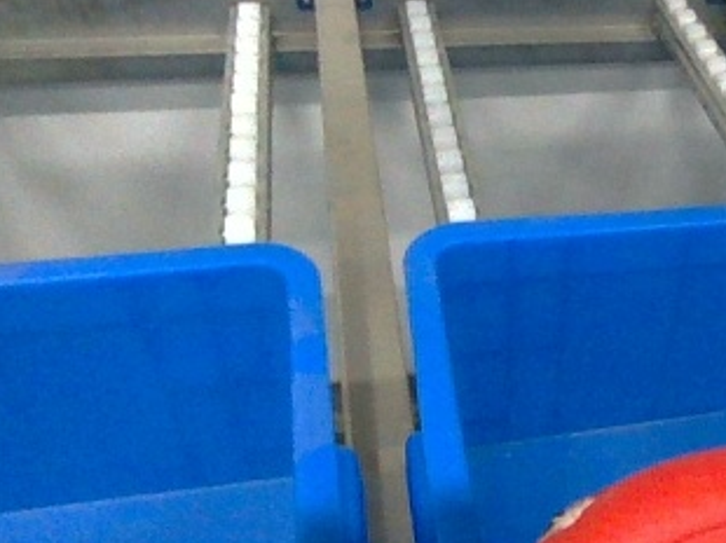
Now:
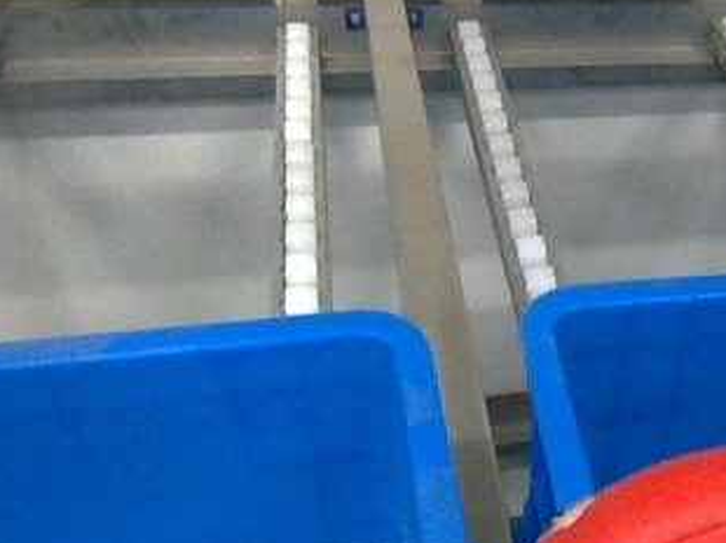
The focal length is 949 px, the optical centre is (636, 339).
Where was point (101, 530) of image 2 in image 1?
[28, 453]
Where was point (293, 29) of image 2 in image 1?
[245, 8]
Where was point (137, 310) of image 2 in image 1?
hidden
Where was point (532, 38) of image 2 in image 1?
[478, 17]
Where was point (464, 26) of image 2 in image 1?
[411, 5]
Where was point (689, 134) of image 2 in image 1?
[637, 113]
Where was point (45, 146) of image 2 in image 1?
[8, 124]
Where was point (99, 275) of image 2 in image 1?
[64, 250]
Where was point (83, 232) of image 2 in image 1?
[47, 209]
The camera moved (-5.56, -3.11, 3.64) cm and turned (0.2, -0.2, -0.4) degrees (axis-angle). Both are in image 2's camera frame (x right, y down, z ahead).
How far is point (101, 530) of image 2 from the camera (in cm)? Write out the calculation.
Same point in image 1: (28, 453)
Lens distortion: small
Without the rotation = (28, 453) rotated by (-0.2, 0.2, 0.4) degrees = (32, 452)
Parallax in y = 452 - 530 = -78 px
Pixels from centre = 452 - 339 = 113 px
Depth = (focal length * move down - pixels from centre * move ahead) / parallax = (949 * (-3.11) - 113 * 3.64) / (-78) = (-2951.39 - 411.32) / (-78) = -3362.71 / (-78) = 43.1 cm
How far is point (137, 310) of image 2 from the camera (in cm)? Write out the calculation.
Same point in image 1: hidden, so can't triangulate
Depth ≈ 107.5 cm
